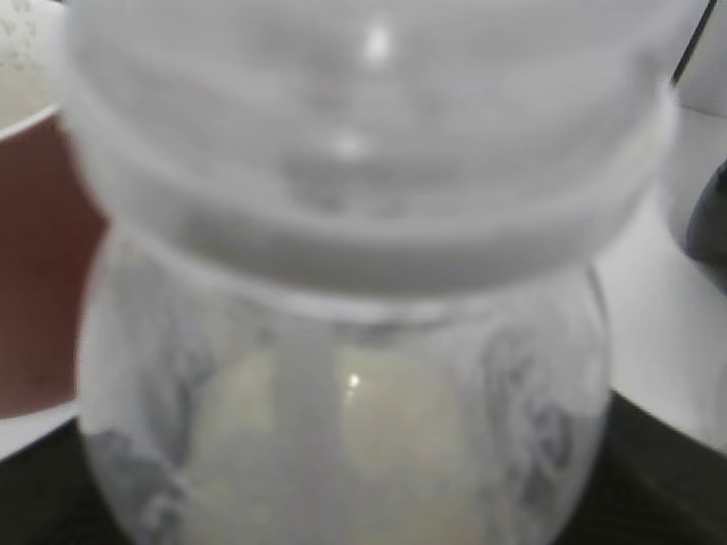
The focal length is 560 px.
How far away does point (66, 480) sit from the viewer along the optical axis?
0.221 ft

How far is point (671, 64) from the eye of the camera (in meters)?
0.285

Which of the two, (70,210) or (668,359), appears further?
(668,359)

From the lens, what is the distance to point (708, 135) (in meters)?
0.274

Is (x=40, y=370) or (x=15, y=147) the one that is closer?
(x=15, y=147)

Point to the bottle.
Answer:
(342, 421)

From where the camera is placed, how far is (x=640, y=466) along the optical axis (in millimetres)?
68

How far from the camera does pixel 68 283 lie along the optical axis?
12.7 centimetres

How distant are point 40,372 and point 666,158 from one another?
0.257m

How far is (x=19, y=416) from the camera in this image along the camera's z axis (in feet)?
0.478

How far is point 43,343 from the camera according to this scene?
0.130 meters

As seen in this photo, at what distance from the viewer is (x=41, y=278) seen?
121mm

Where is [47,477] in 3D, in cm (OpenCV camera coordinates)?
(-3.8, 2.7, 6.7)

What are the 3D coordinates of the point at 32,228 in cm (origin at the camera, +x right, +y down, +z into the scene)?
(-6.8, -0.5, 11.4)

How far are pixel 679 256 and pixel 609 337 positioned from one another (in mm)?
55
